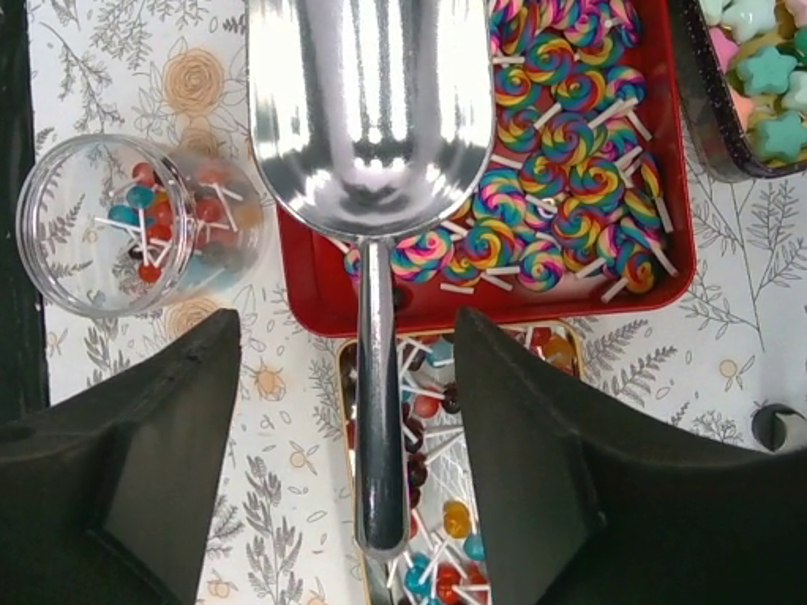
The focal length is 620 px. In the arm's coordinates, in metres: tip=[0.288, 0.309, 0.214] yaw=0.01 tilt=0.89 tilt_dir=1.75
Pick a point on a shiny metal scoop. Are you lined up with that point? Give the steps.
Shiny metal scoop: pixel (368, 35)
Spot straight below the gripper: (423, 279)
Gap right in the picture ~ 0.004 m
Gap up in the picture ~ 0.071 m
Picture right, in the arm's axes = (cos(yaw), sin(yaw)) = (cos(0.01), sin(0.01)) = (1.000, 0.010)
Picture up, in the arm's axes = (-sin(yaw), cos(yaw)) = (-0.010, 1.000)
Move = gap right * picture right + gap up * picture up = 0.004 * (1.000, 0.010) + 0.071 * (-0.010, 1.000) = (0.003, 0.071) m
Goal = tip + move = (0.288, 0.309) + (0.003, 0.071) = (0.291, 0.380) m
Length of the move = sqrt(0.003**2 + 0.071**2) = 0.071 m
Lined up (within 0.02 m)? 0.071 >= 0.02, so no
